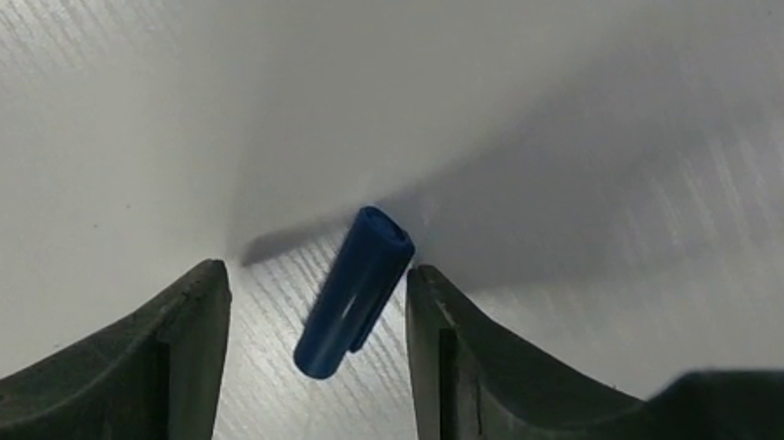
width (the blue cap at (353, 288)) = 0.6 inches
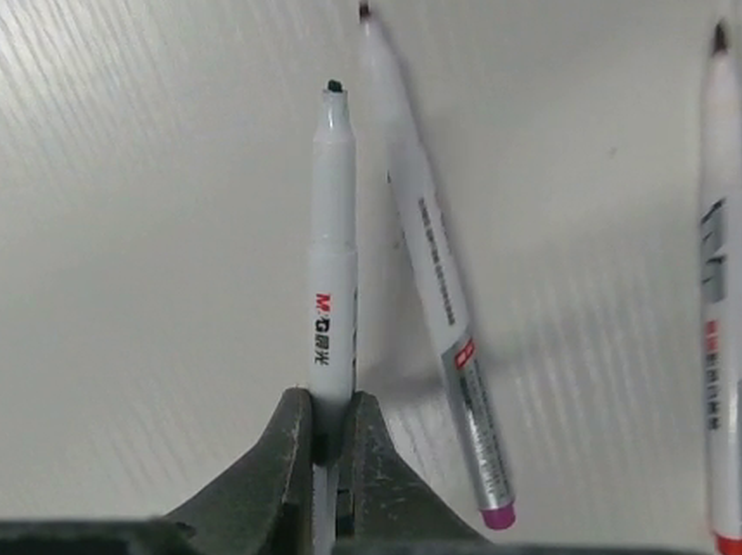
width (the purple pen at (434, 287)) = 0.4 inches
